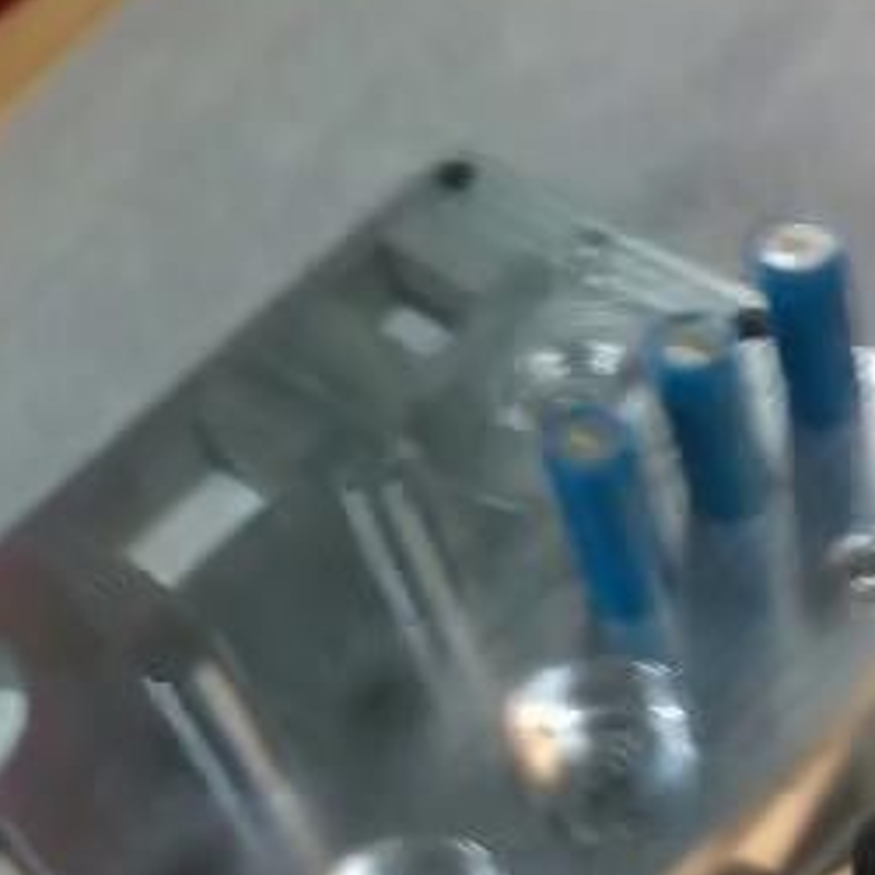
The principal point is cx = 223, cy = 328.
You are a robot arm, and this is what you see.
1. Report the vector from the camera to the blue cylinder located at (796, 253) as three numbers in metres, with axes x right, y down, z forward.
(0.114, -0.015, 0.424)
